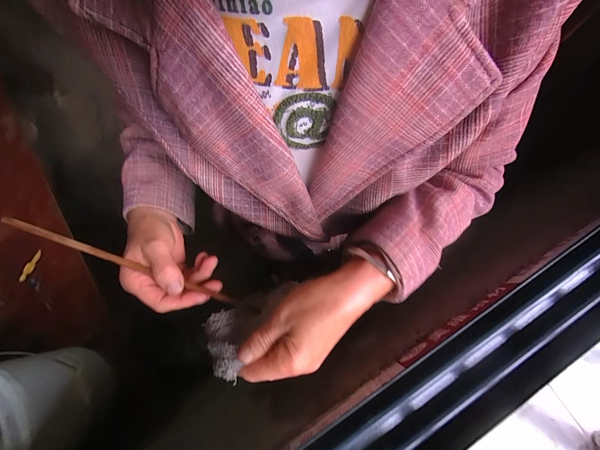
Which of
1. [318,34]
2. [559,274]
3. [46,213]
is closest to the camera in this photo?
[318,34]

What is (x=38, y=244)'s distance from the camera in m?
0.727

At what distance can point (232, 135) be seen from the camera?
0.214 meters

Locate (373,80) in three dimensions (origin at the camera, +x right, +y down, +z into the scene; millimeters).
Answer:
(47, -92, 175)

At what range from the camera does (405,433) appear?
25.1 cm

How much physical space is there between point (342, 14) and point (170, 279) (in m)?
0.258

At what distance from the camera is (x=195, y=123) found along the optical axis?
8.26 inches

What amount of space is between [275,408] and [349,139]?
351mm

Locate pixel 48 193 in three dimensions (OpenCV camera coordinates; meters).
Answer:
(-0.710, -0.089, 0.769)

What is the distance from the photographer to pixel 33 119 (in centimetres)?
131.9

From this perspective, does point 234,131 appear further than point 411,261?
No

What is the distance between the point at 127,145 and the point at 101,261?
51.2 cm

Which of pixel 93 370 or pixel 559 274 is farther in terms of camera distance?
pixel 93 370

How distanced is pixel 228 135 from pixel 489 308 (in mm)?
295

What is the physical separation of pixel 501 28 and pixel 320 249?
14.57 inches

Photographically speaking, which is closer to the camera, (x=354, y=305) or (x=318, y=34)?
(x=318, y=34)

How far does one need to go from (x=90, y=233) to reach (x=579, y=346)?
1717mm

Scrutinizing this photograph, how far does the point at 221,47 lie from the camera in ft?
0.545

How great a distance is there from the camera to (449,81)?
0.569 feet

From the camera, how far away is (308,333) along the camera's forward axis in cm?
22.3

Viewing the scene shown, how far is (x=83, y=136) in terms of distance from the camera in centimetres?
153.9

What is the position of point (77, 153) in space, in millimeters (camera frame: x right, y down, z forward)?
(-1168, -374, 1429)

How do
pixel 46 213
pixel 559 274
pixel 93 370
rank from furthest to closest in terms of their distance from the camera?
1. pixel 46 213
2. pixel 93 370
3. pixel 559 274
